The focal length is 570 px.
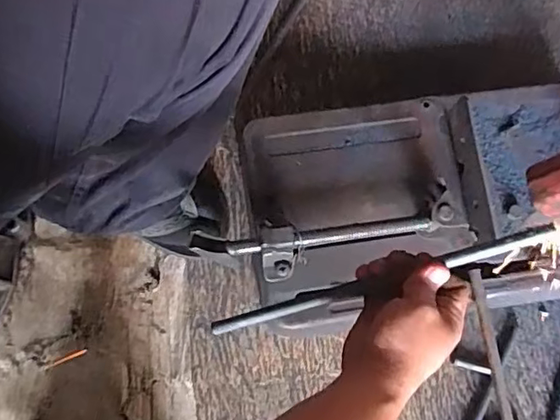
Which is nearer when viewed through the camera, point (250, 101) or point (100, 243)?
point (100, 243)

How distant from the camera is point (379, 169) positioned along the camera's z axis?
676 millimetres

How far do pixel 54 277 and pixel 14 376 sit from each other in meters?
0.122

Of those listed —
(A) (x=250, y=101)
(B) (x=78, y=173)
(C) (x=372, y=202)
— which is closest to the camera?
(B) (x=78, y=173)

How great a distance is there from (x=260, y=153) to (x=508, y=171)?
0.961 feet

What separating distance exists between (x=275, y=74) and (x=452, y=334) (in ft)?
1.483

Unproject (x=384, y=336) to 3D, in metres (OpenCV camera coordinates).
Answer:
(0.077, 0.093, 0.419)

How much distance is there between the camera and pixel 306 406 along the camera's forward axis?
1.290ft

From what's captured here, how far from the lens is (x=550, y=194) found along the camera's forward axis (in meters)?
0.289

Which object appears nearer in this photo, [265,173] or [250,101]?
[265,173]

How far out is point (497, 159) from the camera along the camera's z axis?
0.676m

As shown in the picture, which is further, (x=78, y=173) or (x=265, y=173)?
(x=265, y=173)

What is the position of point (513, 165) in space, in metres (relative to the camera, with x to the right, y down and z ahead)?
(0.276, -0.052, 0.674)

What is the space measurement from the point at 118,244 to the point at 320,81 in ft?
1.112

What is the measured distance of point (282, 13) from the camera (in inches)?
32.01

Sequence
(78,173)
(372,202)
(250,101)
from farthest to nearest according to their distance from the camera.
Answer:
(250,101)
(372,202)
(78,173)

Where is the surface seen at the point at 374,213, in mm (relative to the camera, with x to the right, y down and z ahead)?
(108, 4, 652)

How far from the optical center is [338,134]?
0.689m

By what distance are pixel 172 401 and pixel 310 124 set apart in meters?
0.365

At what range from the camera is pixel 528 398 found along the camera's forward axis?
0.678m

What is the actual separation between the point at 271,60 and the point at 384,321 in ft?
1.511

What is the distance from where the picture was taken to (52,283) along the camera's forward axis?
0.690 meters

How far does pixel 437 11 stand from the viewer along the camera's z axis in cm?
81.0
